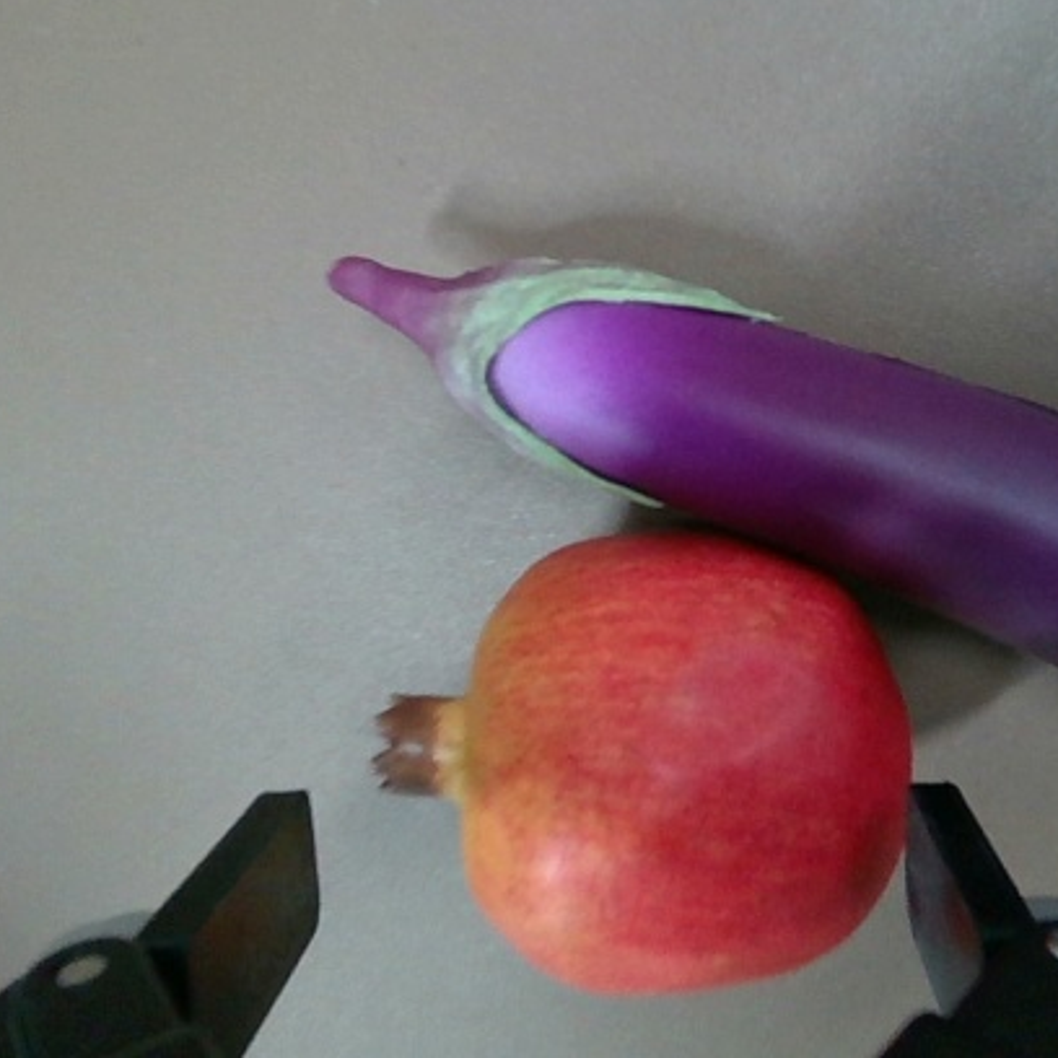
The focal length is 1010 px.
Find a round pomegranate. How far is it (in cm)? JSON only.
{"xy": [678, 761], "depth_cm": 13.6}
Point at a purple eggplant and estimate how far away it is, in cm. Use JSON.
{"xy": [1010, 527], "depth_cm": 14.5}
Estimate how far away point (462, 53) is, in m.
0.189
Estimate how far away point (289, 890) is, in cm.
13.8
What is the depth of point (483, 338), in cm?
16.2
